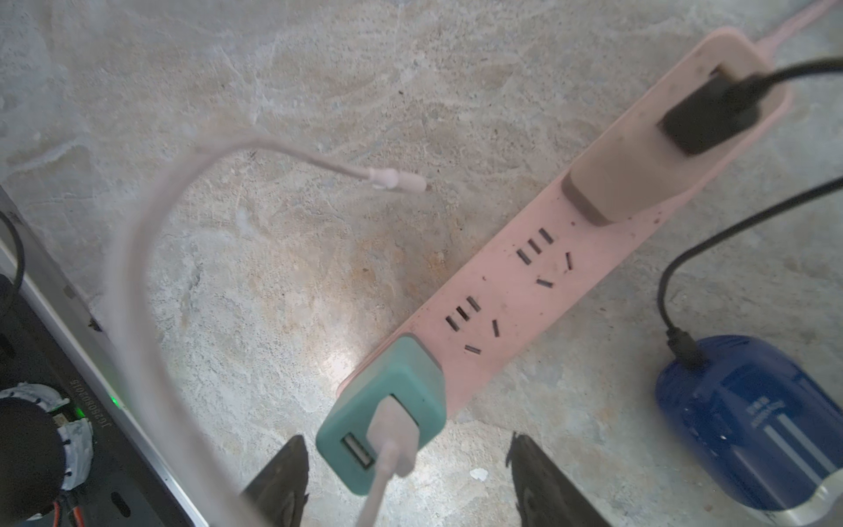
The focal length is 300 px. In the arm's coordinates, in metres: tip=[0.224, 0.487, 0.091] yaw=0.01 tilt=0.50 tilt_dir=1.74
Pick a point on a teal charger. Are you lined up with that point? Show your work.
Teal charger: pixel (405, 376)
Where the gripper would land: (410, 448)
Error right in the image: about -0.001 m
Error up in the image: about 0.022 m
Image right, in the arm's axes = (cos(yaw), sin(yaw)) = (cos(0.01), sin(0.01)) = (1.000, 0.010)
Image up, in the arm's axes = (-sin(yaw), cos(yaw)) = (-0.010, 1.000)
Move = error right * image right + error up * image up = -0.001 * (1.000, 0.010) + 0.022 * (-0.010, 1.000) = (-0.001, 0.022) m
Goal = tip + move = (0.224, 0.487) + (-0.001, 0.022) = (0.223, 0.509) m
Distance to move = sqrt((-0.001)^2 + 0.022^2) = 0.022 m
Lined up (within 0.02 m)? 0.022 >= 0.02, so no
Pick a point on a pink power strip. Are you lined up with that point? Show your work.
Pink power strip: pixel (549, 257)
Where the gripper would land: (410, 448)
Error right in the image: about 0.059 m
Error up in the image: about 0.061 m
Image right, in the arm's axes = (cos(yaw), sin(yaw)) = (cos(0.01), sin(0.01)) = (1.000, 0.010)
Image up, in the arm's axes = (-sin(yaw), cos(yaw)) = (-0.010, 1.000)
Move = error right * image right + error up * image up = 0.059 * (1.000, 0.010) + 0.061 * (-0.010, 1.000) = (0.058, 0.062) m
Goal = tip + move = (0.224, 0.487) + (0.058, 0.062) = (0.282, 0.549) m
Distance to move = sqrt(0.058^2 + 0.062^2) = 0.085 m
Lined up (within 0.02 m)? 0.085 >= 0.02, so no
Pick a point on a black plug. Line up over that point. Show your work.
Black plug: pixel (718, 110)
Where the gripper would land: (410, 448)
Error right in the image: about 0.074 m
Error up in the image: about 0.086 m
Image right, in the arm's axes = (cos(yaw), sin(yaw)) = (cos(0.01), sin(0.01)) = (1.000, 0.010)
Image up, in the arm's axes = (-sin(yaw), cos(yaw)) = (-0.010, 1.000)
Move = error right * image right + error up * image up = 0.074 * (1.000, 0.010) + 0.086 * (-0.010, 1.000) = (0.073, 0.087) m
Goal = tip + move = (0.224, 0.487) + (0.073, 0.087) = (0.297, 0.574) m
Distance to move = sqrt(0.073^2 + 0.087^2) = 0.114 m
Lined up to begin with (within 0.02 m)? 0.114 >= 0.02, so no
